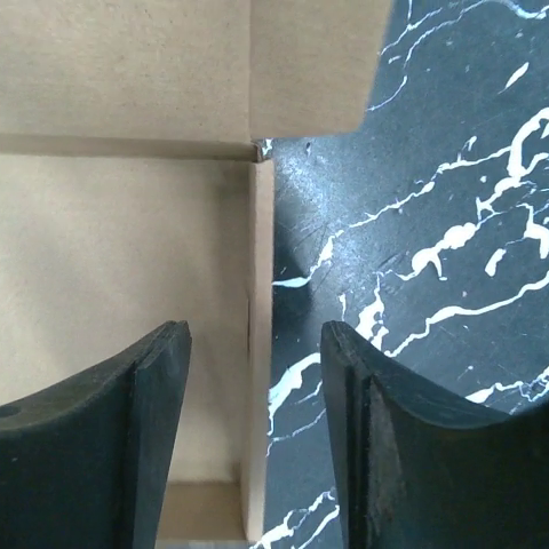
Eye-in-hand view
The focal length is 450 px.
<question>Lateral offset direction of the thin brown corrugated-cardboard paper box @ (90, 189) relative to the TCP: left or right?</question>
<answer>left</answer>
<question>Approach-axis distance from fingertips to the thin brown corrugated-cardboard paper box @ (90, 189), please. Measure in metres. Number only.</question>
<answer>0.035</answer>
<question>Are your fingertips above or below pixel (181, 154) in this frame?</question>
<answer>below</answer>
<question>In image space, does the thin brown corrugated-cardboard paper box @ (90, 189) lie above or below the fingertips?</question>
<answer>above</answer>
